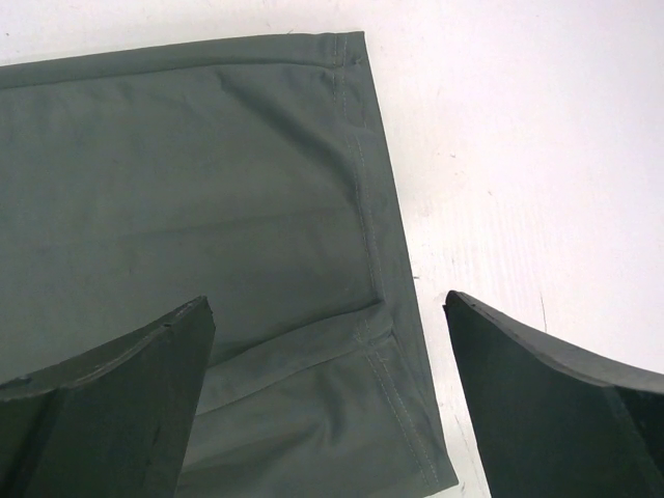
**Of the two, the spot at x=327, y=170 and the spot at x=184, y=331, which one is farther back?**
spot at x=327, y=170

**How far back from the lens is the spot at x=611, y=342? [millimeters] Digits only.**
278

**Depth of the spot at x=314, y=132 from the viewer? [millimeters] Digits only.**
260

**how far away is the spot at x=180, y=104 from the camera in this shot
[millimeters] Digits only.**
253

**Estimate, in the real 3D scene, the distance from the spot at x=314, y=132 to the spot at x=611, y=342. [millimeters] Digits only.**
249

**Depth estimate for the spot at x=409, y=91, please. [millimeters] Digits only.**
274

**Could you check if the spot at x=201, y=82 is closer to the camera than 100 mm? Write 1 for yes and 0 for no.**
0

